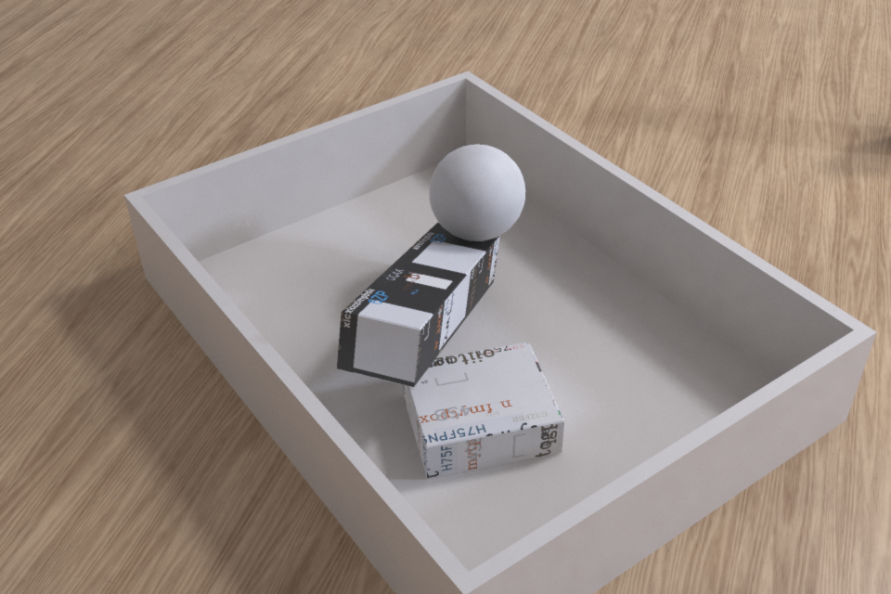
- How much distance separates the camera from the ball near (477, 192)?
- About 0.678 m
- how far is the box near (415, 307) from the ball near (477, 192) in real life
- About 0.114 m
- Checking: how far is the box near (415, 307) from my camera right now?
- About 0.601 m
- Is point (14, 35) in front of point (478, 245), as seen from the camera?
- No
- How far away does point (387, 163) sit from the point where this was shot?
- About 0.839 m
- Tell me the distance from the viewpoint to point (654, 328).
- About 0.713 m
